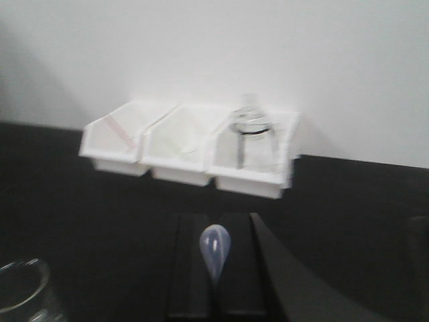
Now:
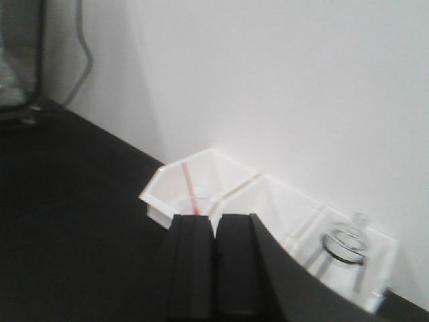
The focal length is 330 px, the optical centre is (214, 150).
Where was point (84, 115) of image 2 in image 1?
[15, 119]
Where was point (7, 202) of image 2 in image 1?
out of view
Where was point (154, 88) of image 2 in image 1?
[64, 66]
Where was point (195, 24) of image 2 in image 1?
out of view
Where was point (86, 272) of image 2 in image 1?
[46, 222]
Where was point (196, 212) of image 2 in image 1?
[133, 152]
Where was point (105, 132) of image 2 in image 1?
[39, 126]
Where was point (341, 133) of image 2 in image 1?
[224, 40]
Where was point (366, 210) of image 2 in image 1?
[267, 96]
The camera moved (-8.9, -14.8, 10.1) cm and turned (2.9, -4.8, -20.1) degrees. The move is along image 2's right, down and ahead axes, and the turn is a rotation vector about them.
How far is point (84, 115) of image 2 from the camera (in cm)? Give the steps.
In image 1: (15, 119)
Lens distortion: small
With the camera's turn undone = (15, 119) rotated by (-2.9, 4.8, 20.1) degrees = (70, 78)
Shift in y = 78 - 115 = -37 px
Pixels from centre = 78 - 150 = -72 px
Depth = (focal length · move down - pixels from centre · move ahead) / shift = (330 · (-14.8) - (-72) · 10.1) / (-37) = (-4884 - (-727.2)) / (-37) = -4156.8 / (-37) = 112.3 cm
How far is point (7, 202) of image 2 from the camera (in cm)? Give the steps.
In image 1: out of view, so can't triangulate
Depth by eye ≈ 69.3 cm
